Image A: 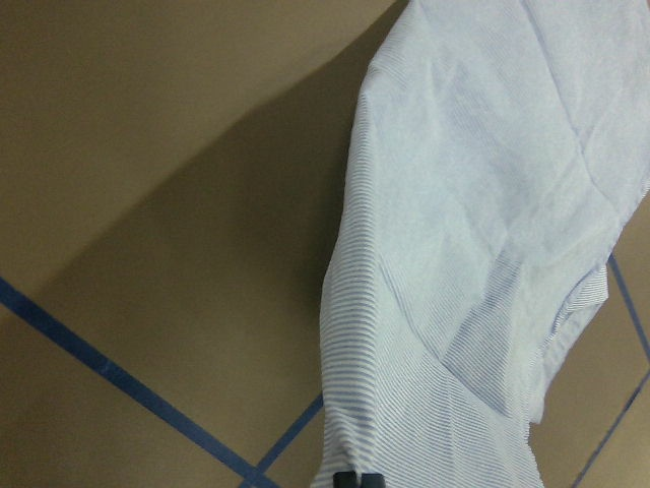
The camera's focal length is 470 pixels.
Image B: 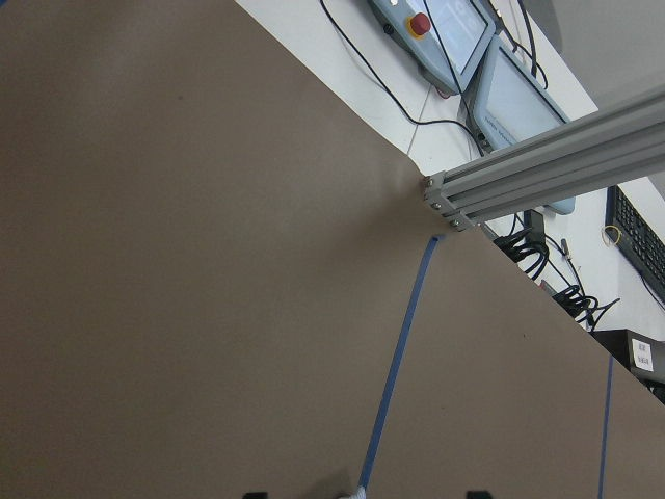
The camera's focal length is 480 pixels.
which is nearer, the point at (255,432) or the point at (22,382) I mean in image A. The point at (22,382)
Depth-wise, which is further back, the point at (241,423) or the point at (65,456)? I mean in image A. The point at (241,423)
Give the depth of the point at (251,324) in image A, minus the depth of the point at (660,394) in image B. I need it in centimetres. -60.1 cm
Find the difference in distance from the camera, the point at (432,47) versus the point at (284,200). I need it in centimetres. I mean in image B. 30.9 cm
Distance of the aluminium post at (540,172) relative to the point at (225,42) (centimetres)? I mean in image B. 29.1 cm
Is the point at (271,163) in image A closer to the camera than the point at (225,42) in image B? Yes
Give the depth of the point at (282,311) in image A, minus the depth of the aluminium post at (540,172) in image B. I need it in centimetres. -10.5 cm
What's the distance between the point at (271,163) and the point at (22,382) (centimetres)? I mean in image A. 18.6 cm
